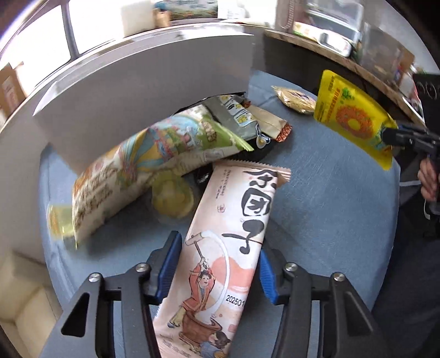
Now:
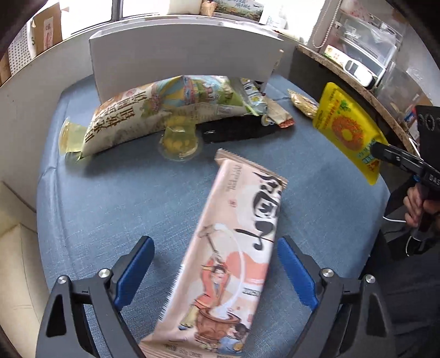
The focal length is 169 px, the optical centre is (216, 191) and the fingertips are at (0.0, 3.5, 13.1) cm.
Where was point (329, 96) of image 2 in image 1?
[328, 86]
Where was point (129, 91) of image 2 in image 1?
[97, 163]
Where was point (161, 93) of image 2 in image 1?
[132, 157]
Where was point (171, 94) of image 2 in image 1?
[144, 154]
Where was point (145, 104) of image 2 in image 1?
[120, 176]
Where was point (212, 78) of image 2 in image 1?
[185, 117]
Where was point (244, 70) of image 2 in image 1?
[220, 82]
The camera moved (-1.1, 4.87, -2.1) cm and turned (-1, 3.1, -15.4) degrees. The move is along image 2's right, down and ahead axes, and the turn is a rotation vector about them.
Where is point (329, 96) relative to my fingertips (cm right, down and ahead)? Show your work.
In image 1: (328, 86)
Lens distortion: too large to triangulate
Depth by eye ≈ 14.7 cm
Right of the camera ≈ 13.6 cm
Down from the camera ≈ -11.4 cm
From the fingertips = (right, down, depth) − fingertips = (13.6, -11.4, 14.7) − (0.0, 3.5, 13.1) = (13.6, -14.9, 1.6) cm
Would closing now pinch that exact spot? no
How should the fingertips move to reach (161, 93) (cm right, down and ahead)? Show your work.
In image 1: (132, 157)
Lens distortion: too large to triangulate
Depth by eye ≈ 14.3 cm
Right of the camera ≈ -5.6 cm
Down from the camera ≈ -9.8 cm
From the fingertips = (right, down, depth) − fingertips = (-5.6, -9.8, 14.3) − (0.0, 3.5, 13.1) = (-5.6, -13.3, 1.2) cm
Would closing now pinch that exact spot? no
